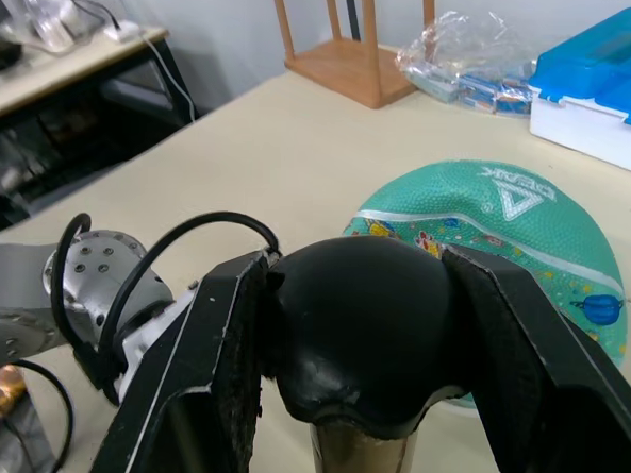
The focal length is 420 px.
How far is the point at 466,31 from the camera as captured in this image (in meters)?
0.60

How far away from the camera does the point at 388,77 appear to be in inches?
26.05

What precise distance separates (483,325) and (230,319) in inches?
1.73

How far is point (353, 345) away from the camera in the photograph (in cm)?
7.0

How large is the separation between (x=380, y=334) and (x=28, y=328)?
0.25 meters

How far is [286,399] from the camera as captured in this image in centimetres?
7.3

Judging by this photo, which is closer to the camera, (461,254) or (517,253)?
(461,254)

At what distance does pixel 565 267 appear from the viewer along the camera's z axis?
0.756 ft

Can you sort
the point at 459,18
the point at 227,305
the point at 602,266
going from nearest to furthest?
the point at 227,305 → the point at 602,266 → the point at 459,18

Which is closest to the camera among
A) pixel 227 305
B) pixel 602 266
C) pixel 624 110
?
pixel 227 305

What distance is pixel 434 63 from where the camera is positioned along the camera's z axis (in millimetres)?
627

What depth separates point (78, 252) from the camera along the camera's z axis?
10.05 inches

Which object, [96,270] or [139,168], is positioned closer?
[96,270]

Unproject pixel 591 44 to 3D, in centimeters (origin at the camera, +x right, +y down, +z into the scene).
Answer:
(31.3, -21.9, 46.1)

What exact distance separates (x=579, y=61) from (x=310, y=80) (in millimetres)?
462

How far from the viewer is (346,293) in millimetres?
78

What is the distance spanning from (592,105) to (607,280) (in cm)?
28.5

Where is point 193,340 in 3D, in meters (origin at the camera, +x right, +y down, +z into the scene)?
(-0.018, 0.016, 0.062)

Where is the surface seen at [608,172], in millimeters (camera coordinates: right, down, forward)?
(313, -68, 436)

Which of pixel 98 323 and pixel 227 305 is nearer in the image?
pixel 227 305

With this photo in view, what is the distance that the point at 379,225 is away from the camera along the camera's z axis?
27.4cm

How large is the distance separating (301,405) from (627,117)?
18.61 inches

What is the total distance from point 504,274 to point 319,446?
0.188ft
